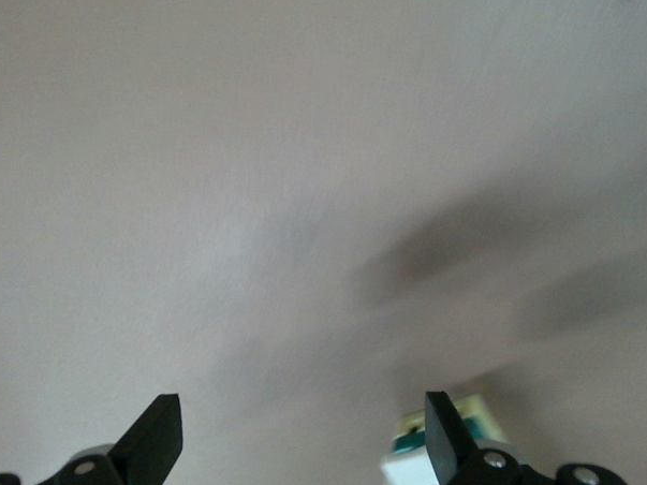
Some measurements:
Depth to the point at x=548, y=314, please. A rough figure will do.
About 0.18 metres from the camera.
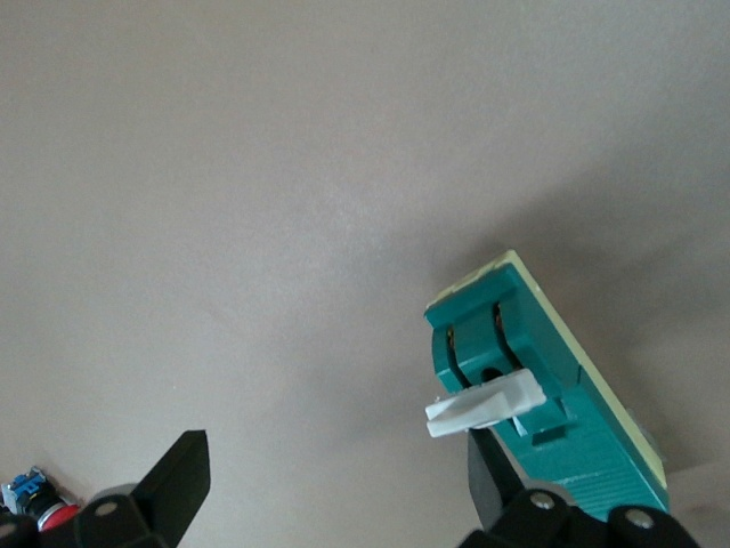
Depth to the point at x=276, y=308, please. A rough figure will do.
About 0.26 metres from the camera.
